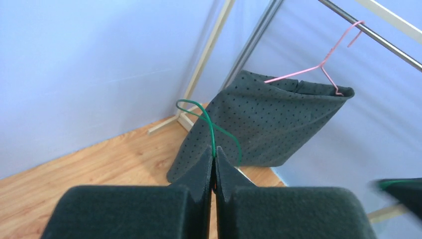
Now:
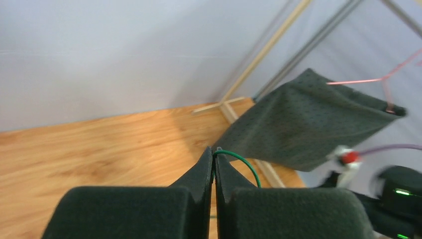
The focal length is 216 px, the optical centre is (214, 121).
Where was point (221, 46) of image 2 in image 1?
[155, 60]
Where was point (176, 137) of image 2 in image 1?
[134, 164]
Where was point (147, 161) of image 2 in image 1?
hidden
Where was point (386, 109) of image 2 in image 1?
[336, 92]
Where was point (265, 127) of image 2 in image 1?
[220, 135]
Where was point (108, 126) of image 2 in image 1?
[51, 171]
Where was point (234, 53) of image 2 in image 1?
[174, 63]
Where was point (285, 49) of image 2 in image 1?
[230, 47]
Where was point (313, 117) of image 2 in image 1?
[264, 116]
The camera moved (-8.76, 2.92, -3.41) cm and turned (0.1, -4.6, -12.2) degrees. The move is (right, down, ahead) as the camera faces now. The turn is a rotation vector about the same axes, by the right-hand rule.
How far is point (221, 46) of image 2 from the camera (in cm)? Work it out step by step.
In image 1: (155, 60)
Lens distortion: small
Without the rotation = (155, 60) rotated by (-0.1, 4.6, 12.2) degrees = (187, 52)
Shift in x = 187 − 221 = -34 px
Pixels from centre = 187 − 214 = -27 px
Depth = (focal length × move right − pixels from centre × move ahead) ÷ shift = (216 × (-8.76) − (-27) × (-3.41)) ÷ (-34) = (-1892.16 − 92.07) ÷ (-34) = -1984.23 ÷ (-34) = 58.4 cm
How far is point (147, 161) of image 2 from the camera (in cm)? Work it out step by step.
In image 1: hidden, so can't triangulate
Estimated depth ≈ 60.0 cm
